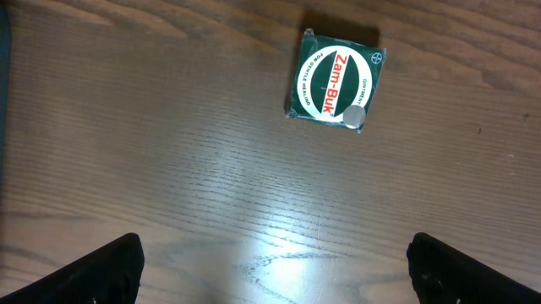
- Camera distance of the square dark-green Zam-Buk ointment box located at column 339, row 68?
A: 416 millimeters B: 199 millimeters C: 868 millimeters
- B
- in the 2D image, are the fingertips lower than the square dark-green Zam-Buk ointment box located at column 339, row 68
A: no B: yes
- B
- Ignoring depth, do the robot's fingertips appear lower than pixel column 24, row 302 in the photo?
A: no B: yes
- A
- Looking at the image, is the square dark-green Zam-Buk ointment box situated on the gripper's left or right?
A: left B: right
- B
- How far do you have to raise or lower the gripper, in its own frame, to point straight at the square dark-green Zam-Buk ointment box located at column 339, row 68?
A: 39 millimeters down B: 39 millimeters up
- B
